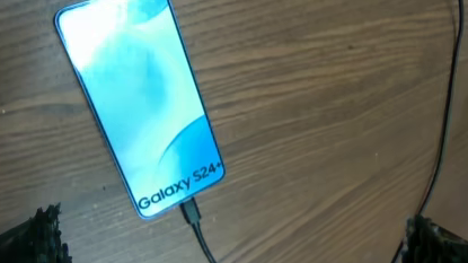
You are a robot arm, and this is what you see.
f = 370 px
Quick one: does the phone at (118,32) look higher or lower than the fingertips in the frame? higher
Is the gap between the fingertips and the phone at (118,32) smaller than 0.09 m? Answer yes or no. no
